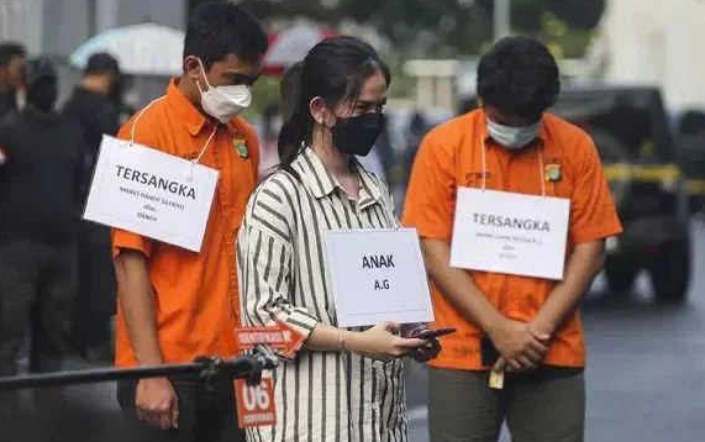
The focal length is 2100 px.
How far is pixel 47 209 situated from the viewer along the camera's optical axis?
11.4 metres

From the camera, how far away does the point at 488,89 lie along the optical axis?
641 cm

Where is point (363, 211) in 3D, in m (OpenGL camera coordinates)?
(0.03, 0.02, -5.14)

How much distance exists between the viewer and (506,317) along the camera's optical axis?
21.0ft

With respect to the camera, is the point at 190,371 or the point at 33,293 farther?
the point at 33,293

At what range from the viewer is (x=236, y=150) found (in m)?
5.76

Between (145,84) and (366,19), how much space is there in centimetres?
3630

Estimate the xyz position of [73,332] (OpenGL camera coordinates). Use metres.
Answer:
(-1.75, -0.70, -13.16)

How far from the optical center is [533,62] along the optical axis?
635 cm

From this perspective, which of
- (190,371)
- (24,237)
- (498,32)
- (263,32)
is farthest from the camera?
(498,32)

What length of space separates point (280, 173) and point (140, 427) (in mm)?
887

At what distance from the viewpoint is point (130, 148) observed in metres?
5.64

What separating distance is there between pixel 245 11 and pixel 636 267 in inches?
584

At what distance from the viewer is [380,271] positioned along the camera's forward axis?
197 inches

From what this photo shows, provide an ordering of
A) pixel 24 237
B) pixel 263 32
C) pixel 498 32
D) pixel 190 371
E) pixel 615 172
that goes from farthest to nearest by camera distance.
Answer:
pixel 498 32
pixel 615 172
pixel 24 237
pixel 263 32
pixel 190 371

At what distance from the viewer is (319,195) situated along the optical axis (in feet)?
16.6

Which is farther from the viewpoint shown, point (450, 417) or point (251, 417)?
point (450, 417)

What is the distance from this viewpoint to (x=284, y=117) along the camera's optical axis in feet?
17.5

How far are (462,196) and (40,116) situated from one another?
5.33m

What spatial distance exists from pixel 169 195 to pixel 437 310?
4.25 feet

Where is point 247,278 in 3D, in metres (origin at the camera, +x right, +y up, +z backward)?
(-0.25, -0.14, -5.01)

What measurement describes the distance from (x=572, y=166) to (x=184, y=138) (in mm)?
1419

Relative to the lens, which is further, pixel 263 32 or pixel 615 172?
pixel 615 172
